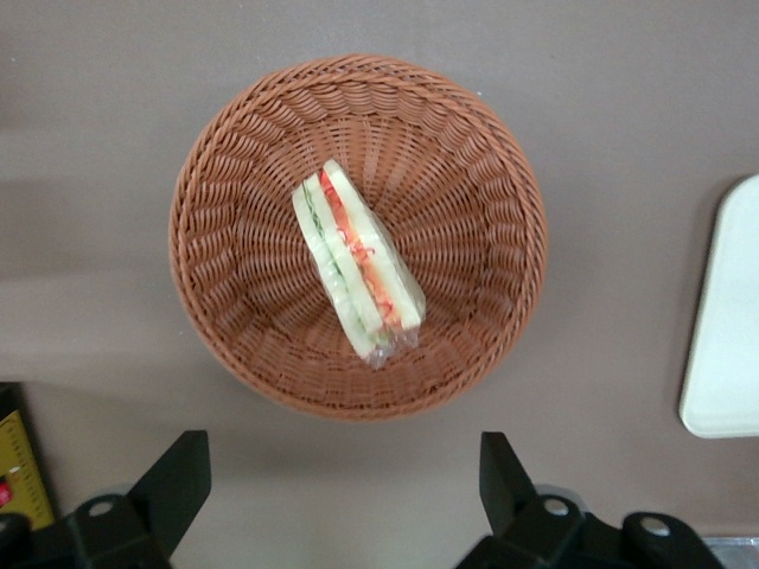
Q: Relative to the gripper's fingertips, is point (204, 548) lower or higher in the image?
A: lower
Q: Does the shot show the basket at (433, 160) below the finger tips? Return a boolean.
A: false
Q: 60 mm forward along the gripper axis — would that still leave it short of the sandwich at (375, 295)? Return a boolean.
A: true
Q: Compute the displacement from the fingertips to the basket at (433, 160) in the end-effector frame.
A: 55 mm right; 121 mm up; 231 mm forward
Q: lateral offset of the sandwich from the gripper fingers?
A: 8 mm right
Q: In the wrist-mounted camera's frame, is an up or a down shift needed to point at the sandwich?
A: up
